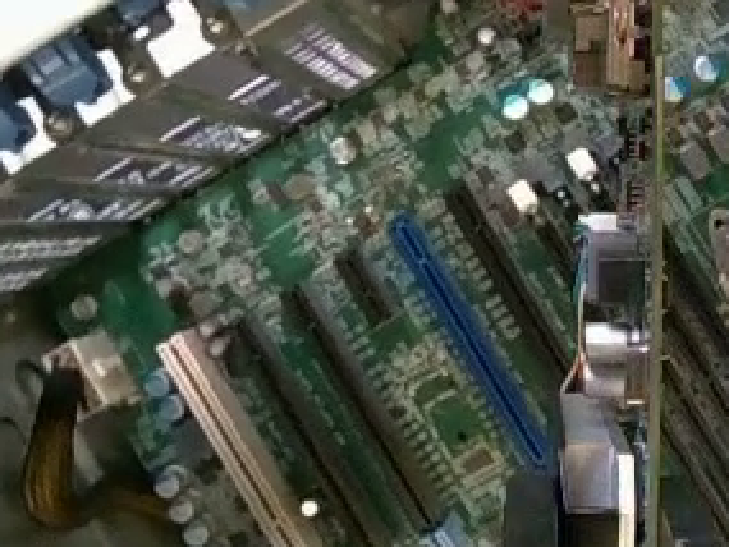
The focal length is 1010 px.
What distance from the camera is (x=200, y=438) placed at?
344 millimetres

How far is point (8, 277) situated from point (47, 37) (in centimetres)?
14.7

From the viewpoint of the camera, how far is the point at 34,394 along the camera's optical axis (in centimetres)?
33.7

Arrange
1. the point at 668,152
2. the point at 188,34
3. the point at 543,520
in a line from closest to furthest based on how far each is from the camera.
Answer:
the point at 543,520
the point at 188,34
the point at 668,152

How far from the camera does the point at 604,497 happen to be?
0.456ft

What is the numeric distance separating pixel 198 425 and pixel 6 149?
14.2 centimetres

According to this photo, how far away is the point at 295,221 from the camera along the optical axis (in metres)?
0.337

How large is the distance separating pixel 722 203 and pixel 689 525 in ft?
0.660

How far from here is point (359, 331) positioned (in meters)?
0.333

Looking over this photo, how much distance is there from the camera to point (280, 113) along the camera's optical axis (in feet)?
0.998

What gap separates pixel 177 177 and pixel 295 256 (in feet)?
0.153

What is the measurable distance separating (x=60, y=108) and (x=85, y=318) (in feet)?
0.441

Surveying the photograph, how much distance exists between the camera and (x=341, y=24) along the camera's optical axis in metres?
0.244

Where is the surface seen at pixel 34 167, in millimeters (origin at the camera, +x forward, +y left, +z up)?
(238, 73, 24)

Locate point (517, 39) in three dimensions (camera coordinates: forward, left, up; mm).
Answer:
(308, -48, 73)

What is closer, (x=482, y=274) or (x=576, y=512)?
(x=576, y=512)

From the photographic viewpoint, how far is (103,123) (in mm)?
234

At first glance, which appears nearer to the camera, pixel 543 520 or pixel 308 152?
pixel 543 520

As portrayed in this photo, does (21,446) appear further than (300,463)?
No

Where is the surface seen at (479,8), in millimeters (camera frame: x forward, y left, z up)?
(318, -37, 85)

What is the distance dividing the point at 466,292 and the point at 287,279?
0.059 meters

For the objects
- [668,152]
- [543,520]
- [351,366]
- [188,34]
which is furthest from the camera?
[351,366]

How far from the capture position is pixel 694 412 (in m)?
0.310
